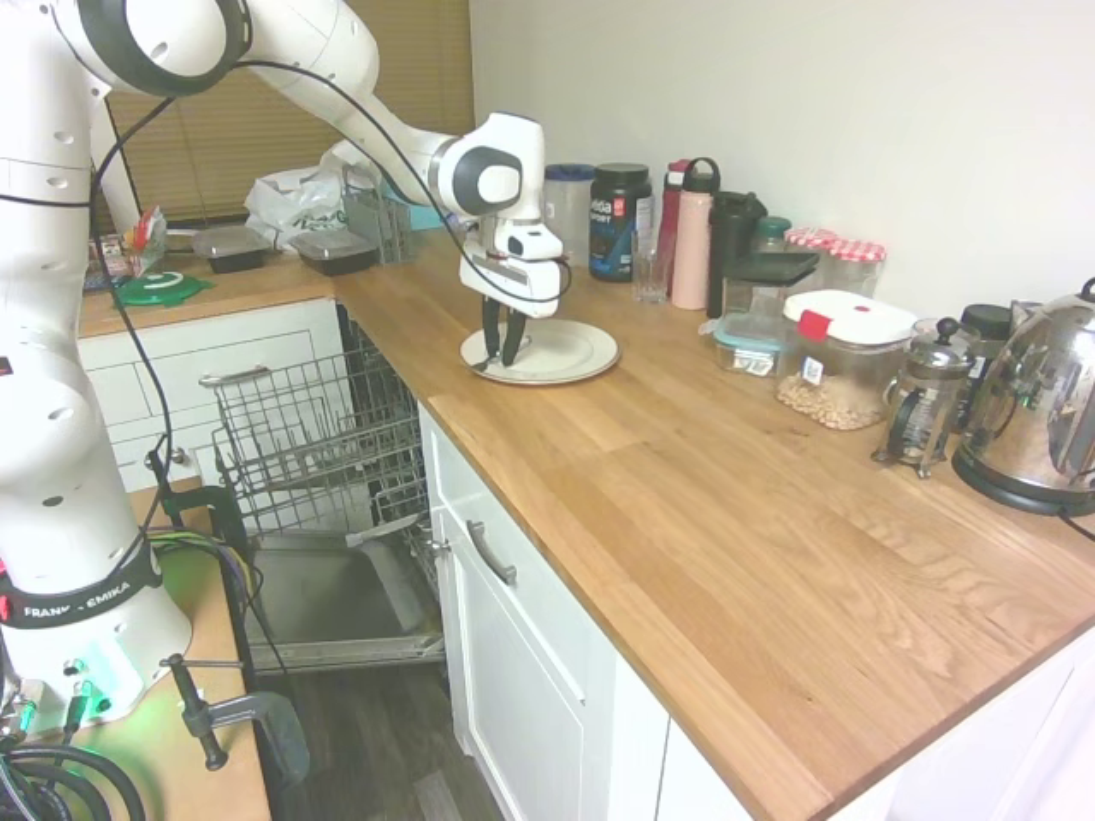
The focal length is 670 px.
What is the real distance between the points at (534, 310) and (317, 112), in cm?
36.3
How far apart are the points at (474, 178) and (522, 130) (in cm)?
11.0
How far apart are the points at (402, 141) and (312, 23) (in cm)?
26.1
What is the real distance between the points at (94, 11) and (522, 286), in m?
0.55
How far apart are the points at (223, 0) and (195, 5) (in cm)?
2.7
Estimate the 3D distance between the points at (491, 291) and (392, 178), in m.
0.21
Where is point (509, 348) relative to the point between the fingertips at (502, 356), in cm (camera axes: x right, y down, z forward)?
1.3, -1.0, -4.0
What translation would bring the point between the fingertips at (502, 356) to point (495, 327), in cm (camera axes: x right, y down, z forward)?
-1.0, -4.5, -0.3
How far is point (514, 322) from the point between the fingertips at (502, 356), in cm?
8.1
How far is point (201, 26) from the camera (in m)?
0.50
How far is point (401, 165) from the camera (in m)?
0.88
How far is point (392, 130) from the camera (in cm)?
85.5
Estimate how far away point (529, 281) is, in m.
0.92
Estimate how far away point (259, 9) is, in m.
0.58
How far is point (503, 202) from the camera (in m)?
0.86
